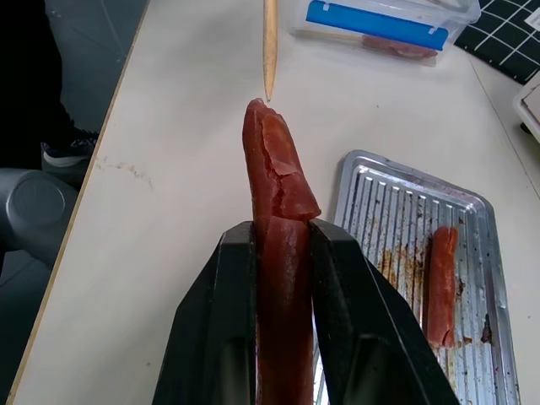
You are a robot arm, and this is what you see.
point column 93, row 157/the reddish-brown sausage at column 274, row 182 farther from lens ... point column 93, row 157
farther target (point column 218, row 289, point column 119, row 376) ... point column 119, row 376
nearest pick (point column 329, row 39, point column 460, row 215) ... point column 460, row 215
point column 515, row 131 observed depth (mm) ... 363
